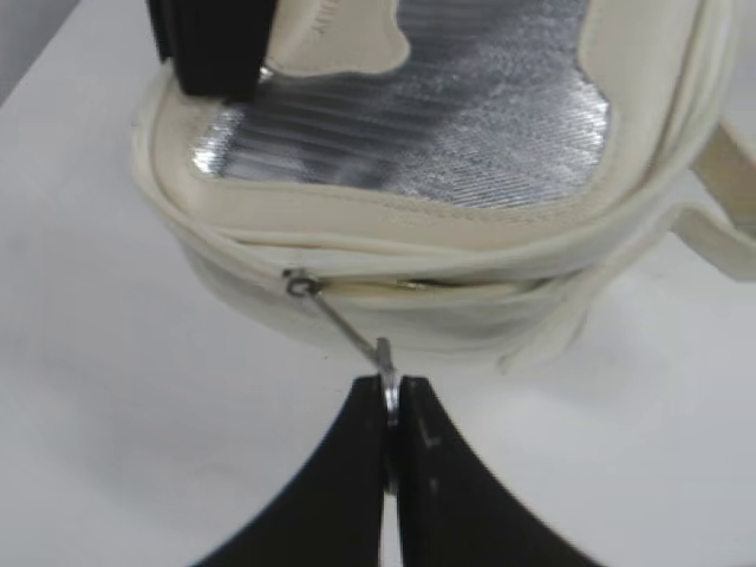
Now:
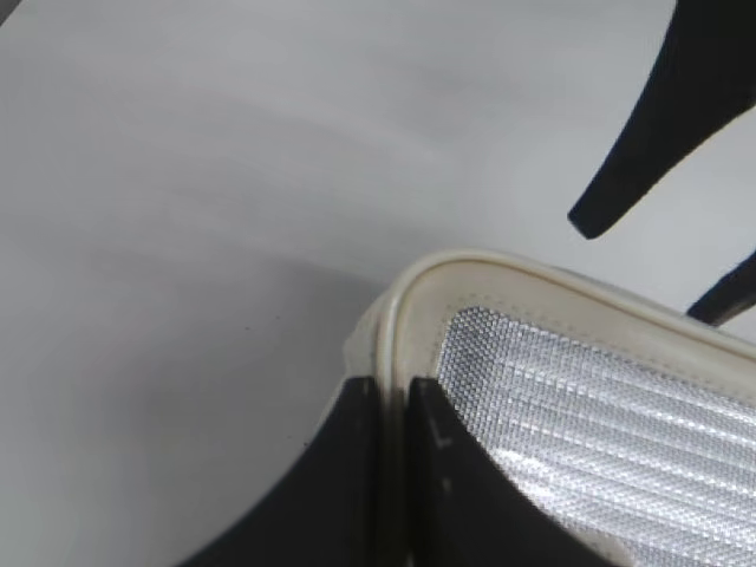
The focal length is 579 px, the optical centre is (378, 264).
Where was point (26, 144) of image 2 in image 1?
out of view
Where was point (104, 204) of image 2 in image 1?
out of view
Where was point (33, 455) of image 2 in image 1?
[125, 127]
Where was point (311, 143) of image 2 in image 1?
out of view
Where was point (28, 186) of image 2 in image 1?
out of view
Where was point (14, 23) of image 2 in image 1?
out of view
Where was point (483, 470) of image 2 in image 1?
on the gripper
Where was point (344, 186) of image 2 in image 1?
out of view
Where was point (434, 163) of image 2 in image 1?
out of view
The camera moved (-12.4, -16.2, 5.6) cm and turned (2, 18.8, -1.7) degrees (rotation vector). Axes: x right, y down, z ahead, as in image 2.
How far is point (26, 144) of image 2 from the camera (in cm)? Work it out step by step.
Same point in image 1: out of view, so can't triangulate
Depth ≈ 30.9 cm
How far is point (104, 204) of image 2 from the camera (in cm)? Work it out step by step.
Same point in image 1: out of view, so can't triangulate
Depth ≈ 30.1 cm
